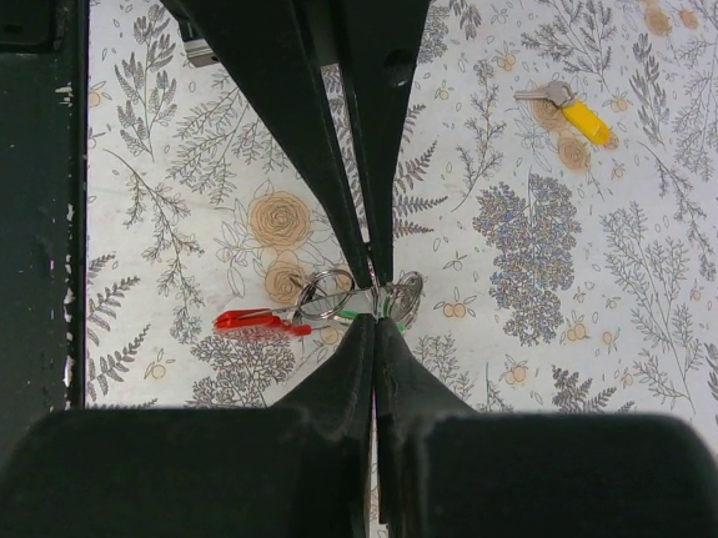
Query: Is the spot at pixel (x=359, y=371) less than 22cm out from the lens?
Result: Yes.
Query: Does the spot at pixel (x=269, y=145) sit beyond the 17cm mark from the camera?
Result: Yes.
Query: What is the true 3D distance from the spot at pixel (x=247, y=109) to the spot at pixel (x=292, y=51)?
Result: Approximately 24.1cm.
Query: Which has the larger distance to the camera, the spot at pixel (x=658, y=529) or the spot at pixel (x=292, y=51)?
Result: The spot at pixel (x=292, y=51).
Query: Which one's nearer, the spot at pixel (x=462, y=332) or the spot at pixel (x=167, y=403)?
Result: The spot at pixel (x=167, y=403).
Query: depth of the spot at pixel (x=247, y=109)
Result: Approximately 32.9cm.
Query: Distance from the spot at pixel (x=462, y=332) to the spot at pixel (x=658, y=529)?
Result: Approximately 30.7cm.
